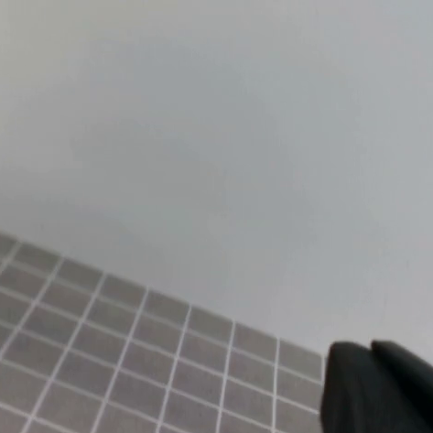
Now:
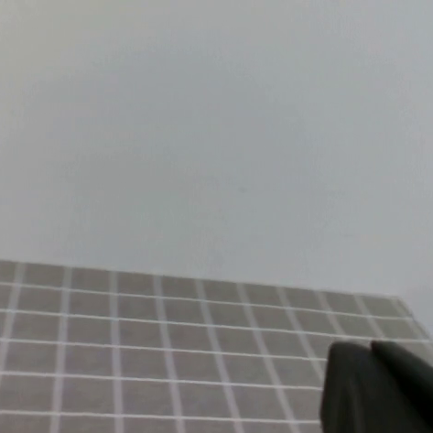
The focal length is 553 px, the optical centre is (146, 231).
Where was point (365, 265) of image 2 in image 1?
out of view
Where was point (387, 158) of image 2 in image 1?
out of view
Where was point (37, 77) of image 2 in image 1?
[308, 166]
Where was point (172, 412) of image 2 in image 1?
out of view
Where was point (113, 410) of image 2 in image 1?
out of view
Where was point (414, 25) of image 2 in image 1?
out of view
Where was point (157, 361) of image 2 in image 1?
out of view
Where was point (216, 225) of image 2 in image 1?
out of view
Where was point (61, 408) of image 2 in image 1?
out of view
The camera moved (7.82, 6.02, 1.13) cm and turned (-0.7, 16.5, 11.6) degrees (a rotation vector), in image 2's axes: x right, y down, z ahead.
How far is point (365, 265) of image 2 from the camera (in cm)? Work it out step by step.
Same point in image 1: out of view, so can't triangulate
Estimated depth ≈ 62.9 cm
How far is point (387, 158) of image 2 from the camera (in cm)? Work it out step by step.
Same point in image 1: out of view, so can't triangulate
Estimated depth ≈ 56.5 cm
